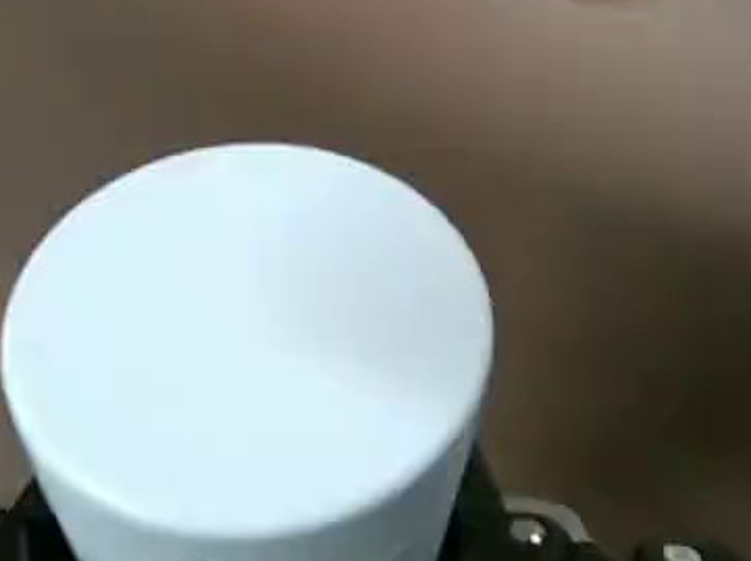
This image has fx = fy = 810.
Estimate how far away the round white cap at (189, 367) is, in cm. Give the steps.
True size ≈ 5.4 cm
Edge pixels: (6, 322), (470, 437)
Size in pixels = √((470 - 6)² + (437 - 322)²) = 478 px
Distance = focal length · true size / size in pixels = 810 · 5.4 / 478 = 9.2 cm
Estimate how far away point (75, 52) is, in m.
0.357
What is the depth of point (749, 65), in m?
0.401
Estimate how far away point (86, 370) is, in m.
0.089
